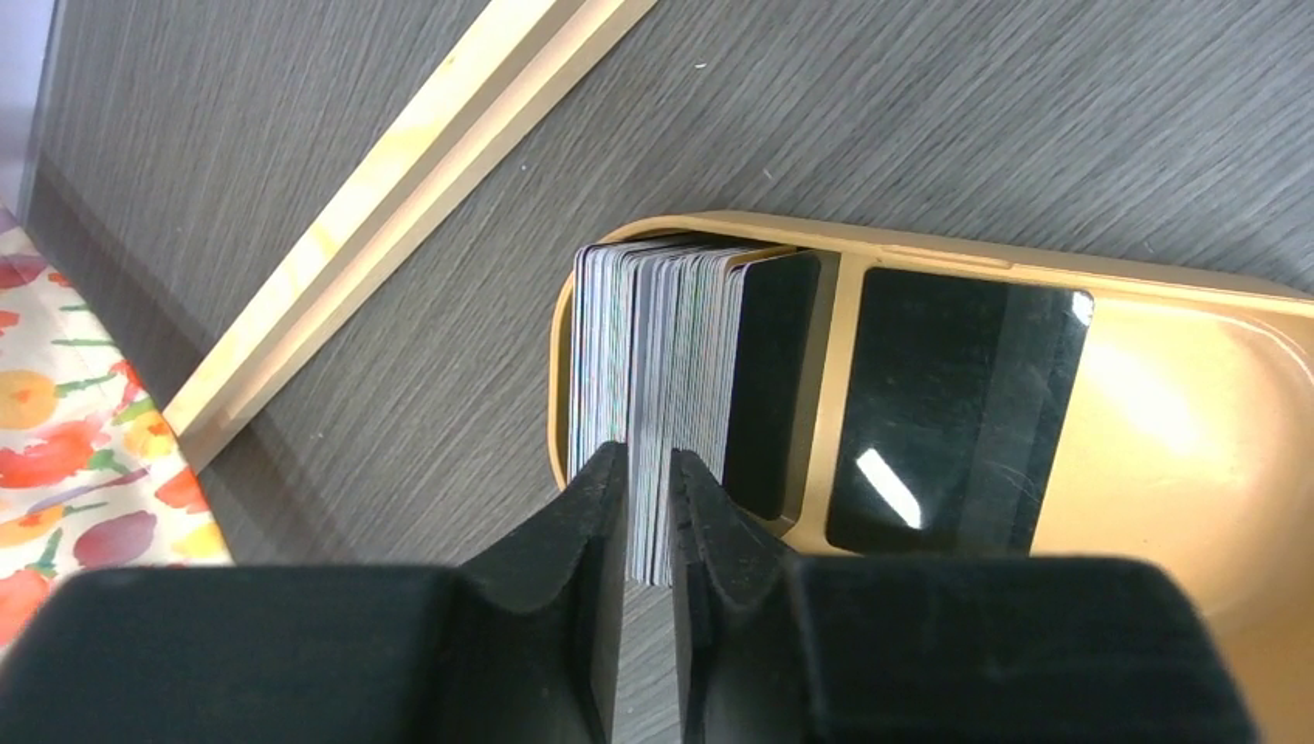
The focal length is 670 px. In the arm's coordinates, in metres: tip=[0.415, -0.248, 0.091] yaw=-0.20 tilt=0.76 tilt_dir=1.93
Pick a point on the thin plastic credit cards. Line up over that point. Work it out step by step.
Thin plastic credit cards: pixel (665, 357)
Going straight down, the gripper lands at: (663, 444)
Gap right in the image ≈ 0.001 m
Gap up in the image ≈ 0.021 m
Image right, in the arm's axes = (cos(yaw), sin(yaw)) = (cos(-0.20), sin(-0.20)) = (0.980, -0.199)
Image up, in the arm's axes = (-sin(yaw), cos(yaw)) = (0.199, 0.980)
Move = gap right × image right + gap up × image up = 0.001 × (0.980, -0.199) + 0.021 × (0.199, 0.980) = (0.005, 0.020) m
New position = tip + move = (0.415, -0.248) + (0.005, 0.020) = (0.420, -0.228) m
Distance to move = √(0.005² + 0.020²) = 0.021 m
Already lined up (within 0.02 m)? 0.021 ≥ 0.02, so no
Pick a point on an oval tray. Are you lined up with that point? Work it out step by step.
Oval tray: pixel (1176, 386)
Going straight down, the gripper lands at: (663, 444)
Gap right in the image ≈ 0.108 m
Gap up in the image ≈ 0.013 m
Image right, in the arm's axes = (cos(yaw), sin(yaw)) = (cos(-0.20), sin(-0.20)) = (0.980, -0.199)
Image up, in the arm's axes = (-sin(yaw), cos(yaw)) = (0.199, 0.980)
Move = gap right × image right + gap up × image up = 0.108 × (0.980, -0.199) + 0.013 × (0.199, 0.980) = (0.108, -0.009) m
New position = tip + move = (0.415, -0.248) + (0.108, -0.009) = (0.523, -0.257) m
Distance to move = √(0.108² + (-0.009)²) = 0.108 m
Lined up (within 0.02 m)? 0.108 ≥ 0.02, so no
